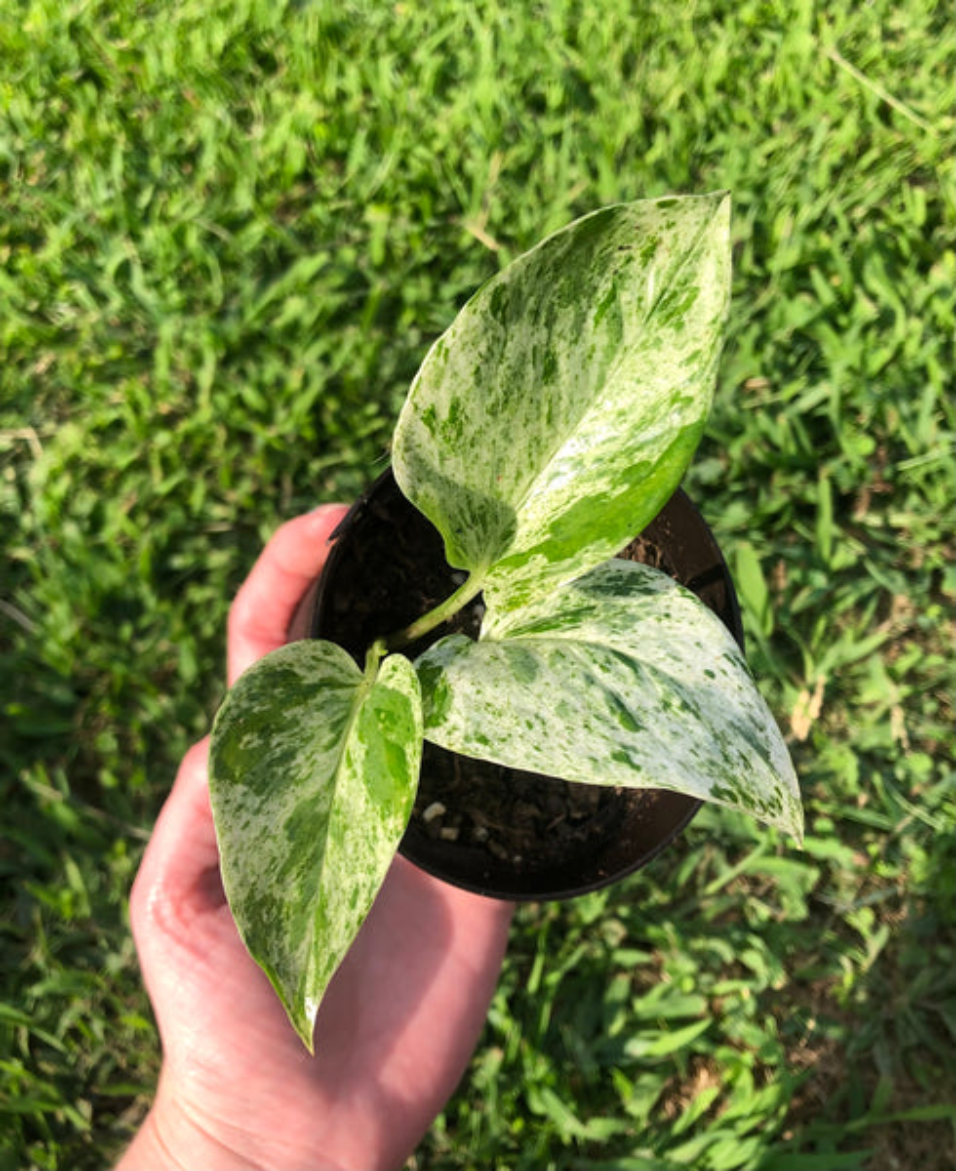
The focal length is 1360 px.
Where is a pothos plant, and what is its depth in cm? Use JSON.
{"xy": [545, 574], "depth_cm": 26.6}
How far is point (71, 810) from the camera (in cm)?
44.1
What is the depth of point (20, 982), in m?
0.430
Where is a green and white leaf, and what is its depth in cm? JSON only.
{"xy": [568, 393], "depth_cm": 25.9}
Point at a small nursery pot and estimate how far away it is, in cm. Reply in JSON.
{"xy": [484, 795], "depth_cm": 34.0}
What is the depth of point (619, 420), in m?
0.257
